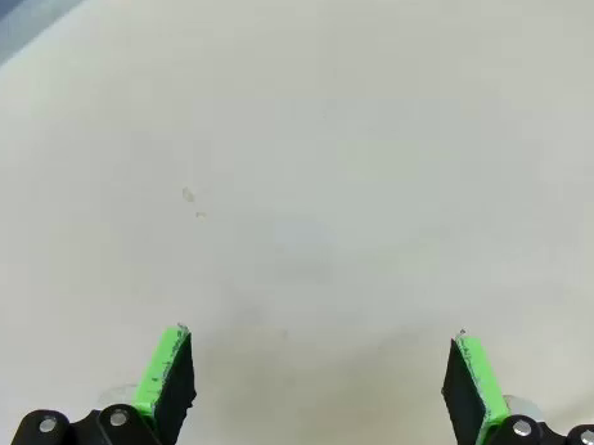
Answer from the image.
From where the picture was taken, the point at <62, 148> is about 27 cm away.
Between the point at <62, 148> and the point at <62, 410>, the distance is 17 cm.
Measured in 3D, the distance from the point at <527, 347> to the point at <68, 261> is 27 cm.
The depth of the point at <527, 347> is 22 cm.
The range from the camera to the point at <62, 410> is 25 cm.
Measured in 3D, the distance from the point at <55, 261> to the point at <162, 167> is 9 cm.
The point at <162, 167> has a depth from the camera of 26 cm.
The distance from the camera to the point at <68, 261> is 26 cm.
